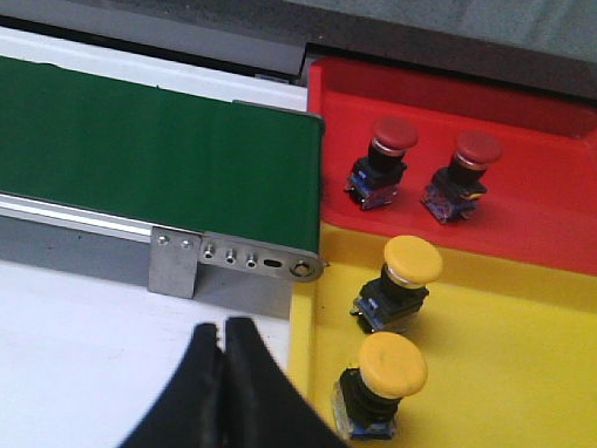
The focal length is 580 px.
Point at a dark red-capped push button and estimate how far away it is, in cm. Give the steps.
Position in the image: (393, 133)
Opposite edges: (373, 133), (416, 133)
Span in the image = 416 − 373 = 43 px
Physical span ≈ 3.4 cm
Distance from the camera = focal length × physical span ÷ span in the image = 580 × 3.4 ÷ 43 = 45.9 cm
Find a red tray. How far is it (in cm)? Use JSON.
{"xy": [536, 216], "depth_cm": 52.4}
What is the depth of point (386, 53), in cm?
58.6
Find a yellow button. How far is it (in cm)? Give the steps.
Position in the image: (393, 368)
Opposite edges: (359, 365), (426, 365)
Span in the image = 426 − 359 = 67 px
Physical span ≈ 3.6 cm
Distance from the camera = focal length × physical span ÷ span in the image = 580 × 3.6 ÷ 67 = 31.2 cm
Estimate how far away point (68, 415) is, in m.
0.348
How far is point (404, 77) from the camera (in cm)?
60.8
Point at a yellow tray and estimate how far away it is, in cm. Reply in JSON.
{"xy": [500, 427], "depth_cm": 37.4}
